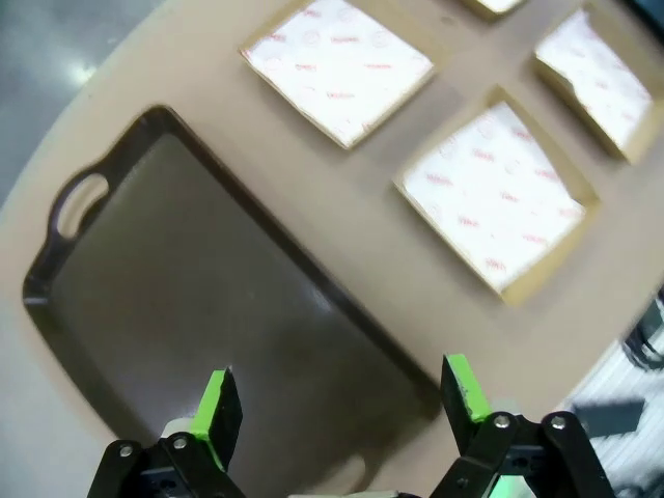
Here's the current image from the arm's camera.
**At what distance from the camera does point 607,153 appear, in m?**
About 0.296 m.

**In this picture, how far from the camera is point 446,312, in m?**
Point 446,312 sits about 0.313 m away.

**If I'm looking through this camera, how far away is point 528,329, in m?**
Its depth is about 0.306 m.

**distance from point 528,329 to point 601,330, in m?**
0.087 m or so.

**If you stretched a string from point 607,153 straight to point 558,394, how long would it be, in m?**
I'd say 0.246 m.

